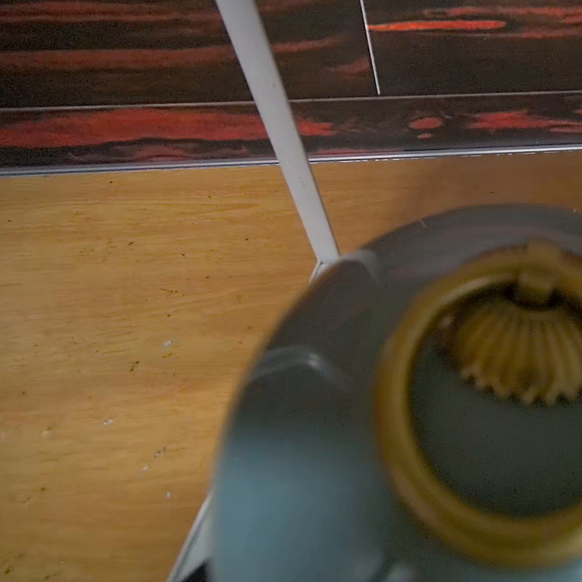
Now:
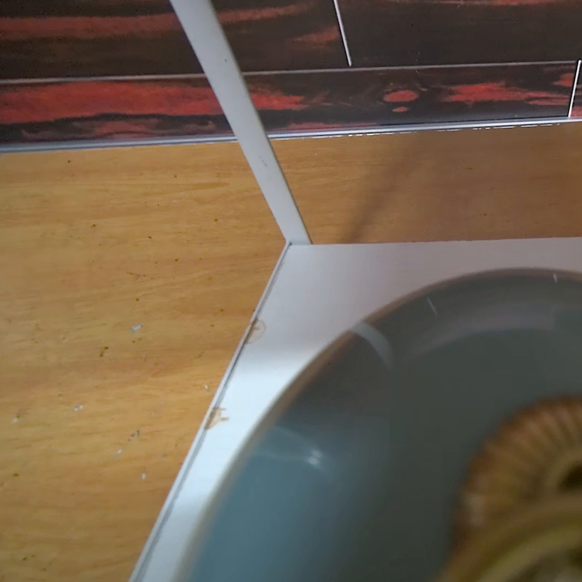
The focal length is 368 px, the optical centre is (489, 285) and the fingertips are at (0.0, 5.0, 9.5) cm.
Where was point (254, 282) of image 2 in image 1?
[282, 300]
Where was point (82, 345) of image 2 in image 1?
[114, 359]
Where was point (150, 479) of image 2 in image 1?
[175, 498]
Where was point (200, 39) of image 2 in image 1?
[252, 64]
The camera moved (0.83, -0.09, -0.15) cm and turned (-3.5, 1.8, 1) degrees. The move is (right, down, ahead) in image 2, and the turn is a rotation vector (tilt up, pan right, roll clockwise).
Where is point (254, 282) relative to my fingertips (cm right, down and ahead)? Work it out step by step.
Same point in image 1: (282, 300)
Lens distortion: small
With the camera's turn undone = (282, 300) rotated by (3.5, -1.8, -1) degrees = (267, 281)
Disparity in x = 267 − 254 = 13 px
Pixels from centre = 267 − 489 = -222 px
Depth = (focal length × move right − pixels from centre × move ahead) ÷ disparity = (368 × 0.83 − (-222) × (-0.15)) ÷ 13 = (305.44 − 33.3) ÷ 13 = 272.14 ÷ 13 = 20.9 cm
Right of the camera = (x − centre x) × depth ÷ focal length = (254 − 489) × 20.9 ÷ 368 = -13.3 cm
Down from the camera = (y − centre y) × depth ÷ focal length = (282 − 285) × 20.9 ÷ 368 = -0.2 cm
Offset = (right, down, depth) − fingertips = (-13.3, -0.2, 20.9) − (0.0, 5.0, 9.5) = (-13.3, -5.2, 11.4) cm
Between the fingers? no
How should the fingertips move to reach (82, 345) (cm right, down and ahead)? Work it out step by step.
Same point in image 1: (114, 359)
Lens distortion: small
With the camera's turn undone = (114, 359) rotated by (3.5, -1.8, -1) degrees = (95, 345)
Disparity in x = 95 − 82 = 13 px
Pixels from centre = 95 − 489 = -394 px
Depth = (focal length × move right − pixels from centre × move ahead) ÷ disparity = (368 × 0.83 − (-394) × (-0.15)) ÷ 13 = (305.44 − 59.1) ÷ 13 = 246.34 ÷ 13 = 18.9 cm
Right of the camera ≈ -21.0 cm
Down from the camera ≈ 2.9 cm
Offset = (right, down, depth) − fingertips = (-21.0, 2.9, 18.9) − (0.0, 5.0, 9.5) = (-21.0, -2.1, 9.4) cm
Between the fingers? no
